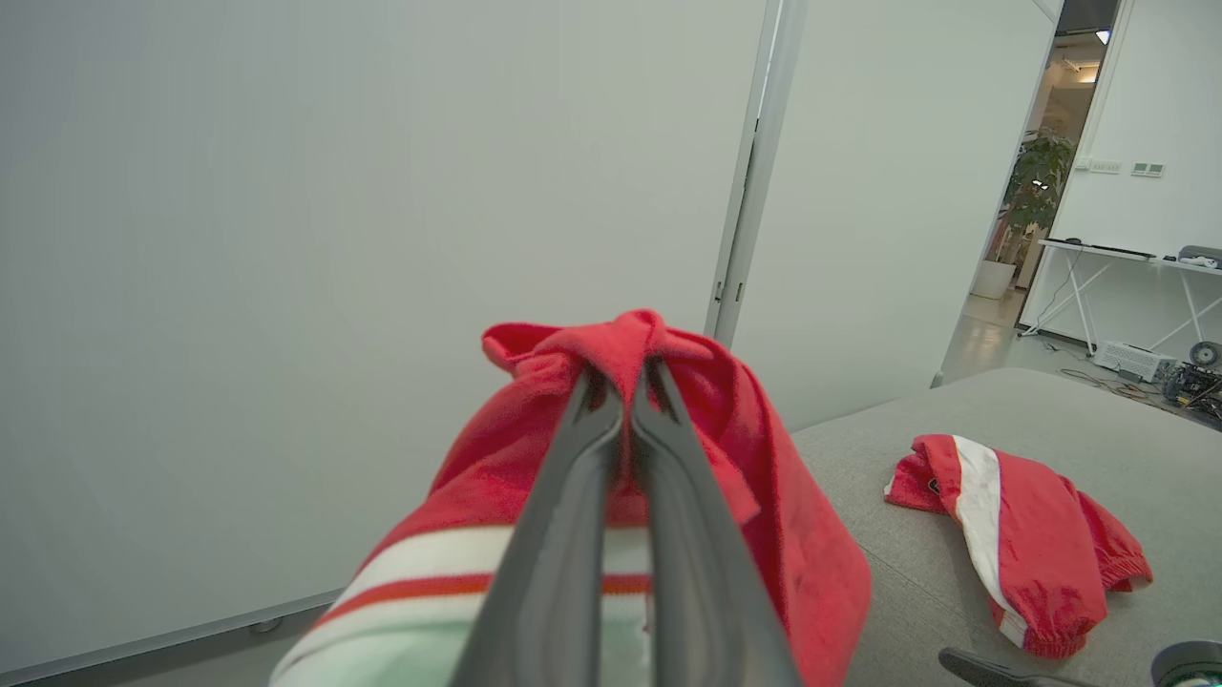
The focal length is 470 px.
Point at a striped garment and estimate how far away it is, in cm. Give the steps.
Location: (1031, 526)
Edge pixels: (924, 435), (1101, 620)
Size in the image = √((1101 − 924)² + (620 − 435)²) = 256 px
Physical size ≈ 21.6 cm
Distance = focal length × physical size ÷ size in the image = 470 × 21.6 ÷ 256 = 39.7 cm
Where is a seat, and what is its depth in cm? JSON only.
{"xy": [1003, 400], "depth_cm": 82.2}
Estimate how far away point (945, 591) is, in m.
0.40
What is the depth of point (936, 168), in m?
1.04
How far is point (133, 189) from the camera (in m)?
0.37
